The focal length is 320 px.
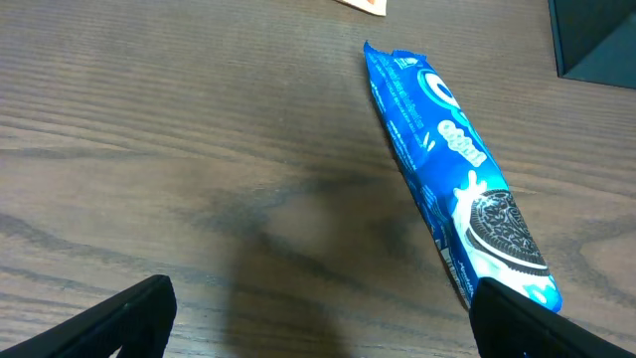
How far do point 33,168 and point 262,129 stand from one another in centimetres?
14.7

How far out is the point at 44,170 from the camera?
0.664ft

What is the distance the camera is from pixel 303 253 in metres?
0.190

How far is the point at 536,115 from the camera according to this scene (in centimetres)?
23.1

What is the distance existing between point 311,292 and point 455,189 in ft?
0.318

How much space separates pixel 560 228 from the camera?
202 millimetres

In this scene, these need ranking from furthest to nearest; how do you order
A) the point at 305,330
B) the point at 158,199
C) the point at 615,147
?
the point at 615,147 → the point at 158,199 → the point at 305,330

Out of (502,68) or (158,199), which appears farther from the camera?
(502,68)

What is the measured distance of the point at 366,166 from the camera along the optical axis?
212 millimetres

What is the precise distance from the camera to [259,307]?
0.179 meters

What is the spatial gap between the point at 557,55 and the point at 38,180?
1.246 feet

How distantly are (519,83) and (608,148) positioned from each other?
0.075 metres

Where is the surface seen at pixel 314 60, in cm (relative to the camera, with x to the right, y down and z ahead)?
(-0.4, -8.9, 24.1)

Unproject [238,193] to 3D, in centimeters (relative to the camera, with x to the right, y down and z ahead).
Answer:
(-5.1, 0.9, 20.2)

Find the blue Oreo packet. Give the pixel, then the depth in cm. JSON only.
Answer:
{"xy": [457, 179], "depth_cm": 16.9}

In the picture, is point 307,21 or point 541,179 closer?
point 541,179

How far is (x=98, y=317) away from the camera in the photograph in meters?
0.068

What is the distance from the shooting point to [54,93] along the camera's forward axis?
8.77 inches
